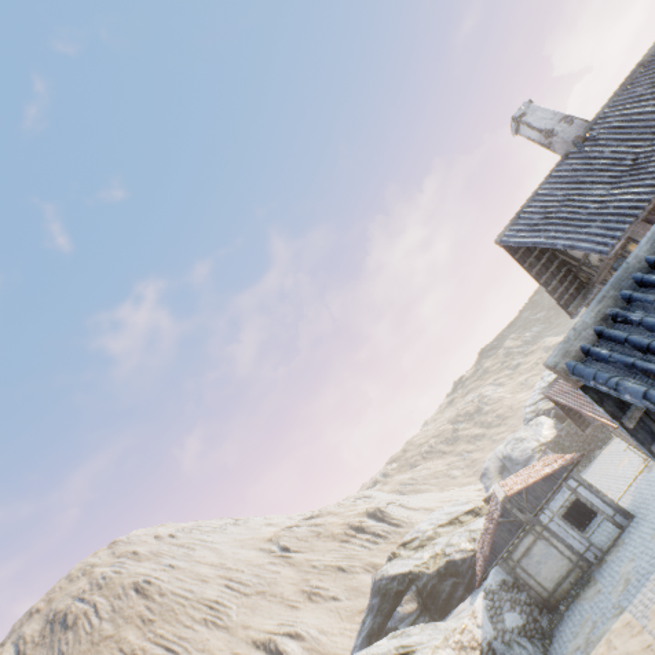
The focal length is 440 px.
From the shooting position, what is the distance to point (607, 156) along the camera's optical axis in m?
13.3

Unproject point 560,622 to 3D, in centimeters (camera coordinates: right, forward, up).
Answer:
(1007, 1999, -1278)

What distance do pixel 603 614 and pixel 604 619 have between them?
418 millimetres

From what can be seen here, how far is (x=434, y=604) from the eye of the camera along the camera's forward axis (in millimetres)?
32046

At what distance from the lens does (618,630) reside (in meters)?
15.4

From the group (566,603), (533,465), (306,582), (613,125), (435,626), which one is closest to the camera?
(613,125)

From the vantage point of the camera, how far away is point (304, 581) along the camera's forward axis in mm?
58478

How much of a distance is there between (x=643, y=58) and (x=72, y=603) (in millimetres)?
90163

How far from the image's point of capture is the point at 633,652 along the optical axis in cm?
1381

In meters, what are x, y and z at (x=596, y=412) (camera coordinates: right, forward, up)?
(12.47, 21.17, -3.90)

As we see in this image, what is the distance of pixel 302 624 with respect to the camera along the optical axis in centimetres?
4997

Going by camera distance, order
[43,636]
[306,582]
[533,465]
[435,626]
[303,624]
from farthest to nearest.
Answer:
1. [43,636]
2. [306,582]
3. [303,624]
4. [533,465]
5. [435,626]

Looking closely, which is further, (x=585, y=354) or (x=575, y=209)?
(x=575, y=209)

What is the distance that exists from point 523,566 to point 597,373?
22371mm

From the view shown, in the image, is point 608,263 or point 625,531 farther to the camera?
point 625,531

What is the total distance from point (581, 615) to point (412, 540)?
2022cm

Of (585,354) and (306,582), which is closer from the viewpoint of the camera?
(585,354)

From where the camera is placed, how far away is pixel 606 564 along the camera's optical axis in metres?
20.1

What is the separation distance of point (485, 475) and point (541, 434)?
7.26 m

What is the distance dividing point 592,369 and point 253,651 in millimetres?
56875

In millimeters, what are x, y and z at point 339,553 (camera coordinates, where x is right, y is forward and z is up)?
(1429, 62012, -31153)

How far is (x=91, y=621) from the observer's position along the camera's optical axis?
207ft

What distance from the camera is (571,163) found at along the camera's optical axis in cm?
1415
